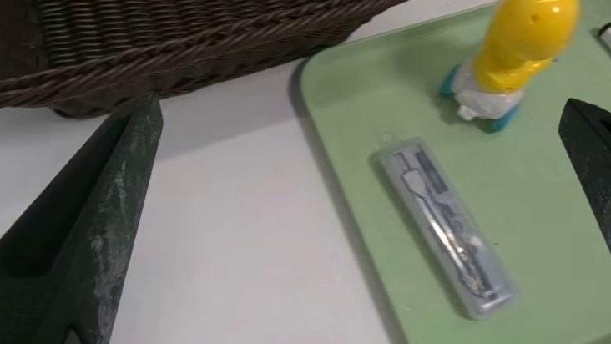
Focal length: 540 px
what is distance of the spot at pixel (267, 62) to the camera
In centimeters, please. 40.5
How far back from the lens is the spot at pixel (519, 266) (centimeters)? 36.6
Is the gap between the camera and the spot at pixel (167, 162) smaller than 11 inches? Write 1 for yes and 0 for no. 0
